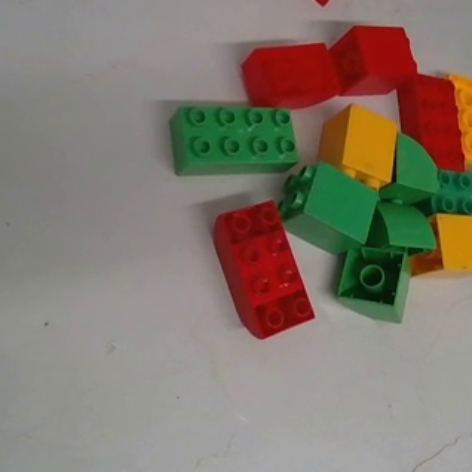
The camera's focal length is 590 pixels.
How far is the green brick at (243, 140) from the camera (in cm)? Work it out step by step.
Actual span ≈ 6.4 cm
Opposite edges: (172, 140), (294, 140)
Span in pixels = 294 - 172 = 122 px
Distance = focal length × actual span / span in pixels = 590 × 6.4 / 122 = 31.0 cm
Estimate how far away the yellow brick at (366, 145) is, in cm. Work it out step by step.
Actual span ≈ 4.3 cm
Opposite edges: (324, 125), (392, 158)
Span in pixels = √((392 - 324)² + (158 - 125)²) = 76 px
Distance = focal length × actual span / span in pixels = 590 × 4.3 / 76 = 33.4 cm
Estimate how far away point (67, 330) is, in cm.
25.9
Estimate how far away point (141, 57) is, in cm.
31.2
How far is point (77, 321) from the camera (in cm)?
26.2
